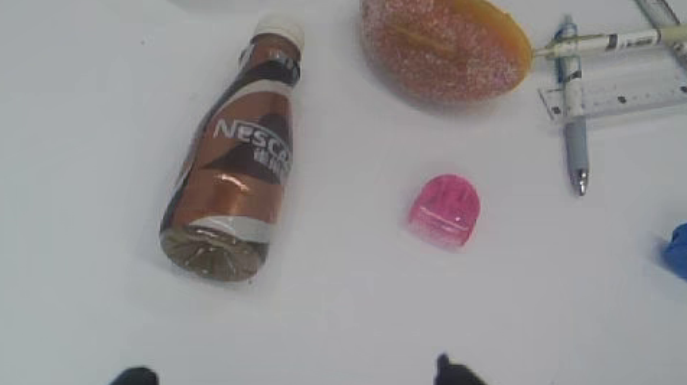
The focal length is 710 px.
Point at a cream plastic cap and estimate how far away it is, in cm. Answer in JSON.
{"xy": [276, 23], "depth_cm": 43.0}
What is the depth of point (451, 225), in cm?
41.3
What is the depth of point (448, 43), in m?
0.42
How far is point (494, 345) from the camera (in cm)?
40.1
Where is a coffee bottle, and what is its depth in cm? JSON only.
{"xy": [218, 221], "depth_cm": 34.8}
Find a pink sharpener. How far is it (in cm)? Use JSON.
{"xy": [446, 206], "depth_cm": 41.7}
